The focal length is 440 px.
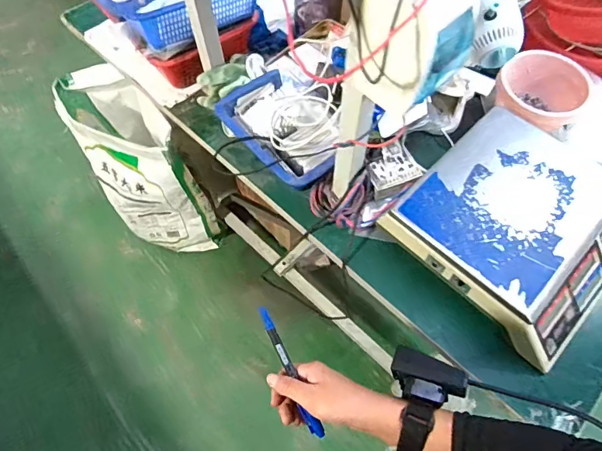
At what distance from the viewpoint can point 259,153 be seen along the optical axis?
68.0 centimetres

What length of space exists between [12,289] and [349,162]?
1244mm

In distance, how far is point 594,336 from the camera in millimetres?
607

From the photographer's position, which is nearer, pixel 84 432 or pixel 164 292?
pixel 84 432

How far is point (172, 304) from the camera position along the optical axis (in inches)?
51.77

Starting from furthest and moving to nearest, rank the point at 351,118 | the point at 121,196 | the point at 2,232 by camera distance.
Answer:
the point at 2,232
the point at 121,196
the point at 351,118

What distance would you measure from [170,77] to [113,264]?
31.78 inches

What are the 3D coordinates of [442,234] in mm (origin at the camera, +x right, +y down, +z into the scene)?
(190, 11, 582)

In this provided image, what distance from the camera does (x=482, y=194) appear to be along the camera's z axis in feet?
2.00

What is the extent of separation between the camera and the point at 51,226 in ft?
4.74

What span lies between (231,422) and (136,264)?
56.6 centimetres

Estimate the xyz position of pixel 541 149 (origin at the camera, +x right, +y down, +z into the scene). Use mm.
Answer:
(361, -116, 648)

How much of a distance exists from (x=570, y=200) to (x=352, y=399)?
427 mm

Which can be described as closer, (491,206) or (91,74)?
(491,206)

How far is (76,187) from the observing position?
1504 mm

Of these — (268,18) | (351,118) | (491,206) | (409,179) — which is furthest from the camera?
(268,18)

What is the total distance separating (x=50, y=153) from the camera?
1.54 m

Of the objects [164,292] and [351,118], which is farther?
[164,292]

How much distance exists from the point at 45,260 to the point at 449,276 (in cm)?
128.8

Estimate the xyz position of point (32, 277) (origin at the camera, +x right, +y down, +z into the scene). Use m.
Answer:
(-0.832, 0.158, 1.364)

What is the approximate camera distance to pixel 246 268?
1.34 m

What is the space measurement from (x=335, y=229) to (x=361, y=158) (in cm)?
13.5

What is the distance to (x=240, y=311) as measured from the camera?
130.1 centimetres
